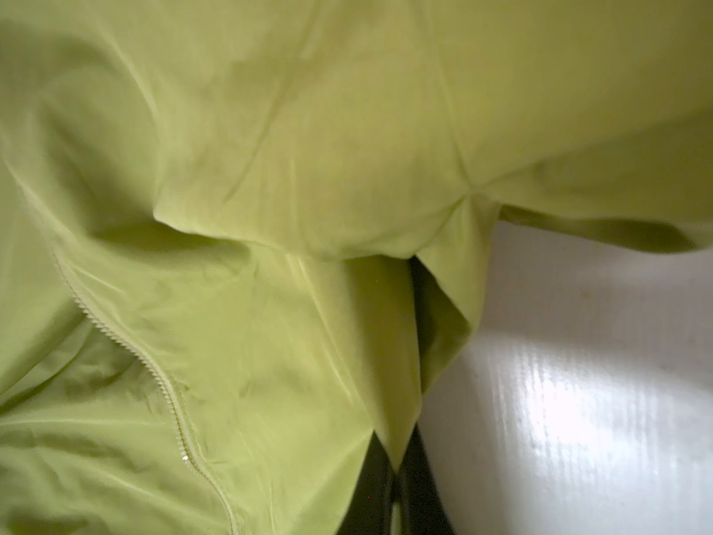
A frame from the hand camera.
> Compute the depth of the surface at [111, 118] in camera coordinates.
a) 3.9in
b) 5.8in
b
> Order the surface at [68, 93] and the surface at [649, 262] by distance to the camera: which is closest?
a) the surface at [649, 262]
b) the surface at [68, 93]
a
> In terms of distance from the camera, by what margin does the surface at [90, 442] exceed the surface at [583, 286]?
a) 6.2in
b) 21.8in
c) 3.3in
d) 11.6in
a
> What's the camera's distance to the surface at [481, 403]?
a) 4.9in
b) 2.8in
a
